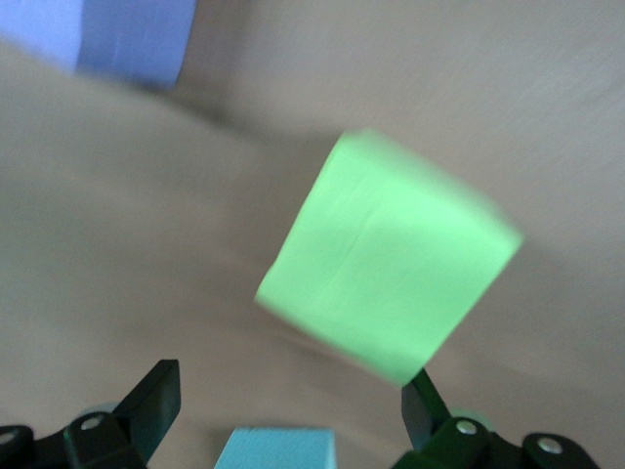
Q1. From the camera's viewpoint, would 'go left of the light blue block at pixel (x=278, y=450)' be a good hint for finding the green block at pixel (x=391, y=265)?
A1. no

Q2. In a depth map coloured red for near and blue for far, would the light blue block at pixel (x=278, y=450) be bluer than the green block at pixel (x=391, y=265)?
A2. yes

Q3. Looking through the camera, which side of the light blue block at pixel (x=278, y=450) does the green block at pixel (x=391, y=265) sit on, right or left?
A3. right

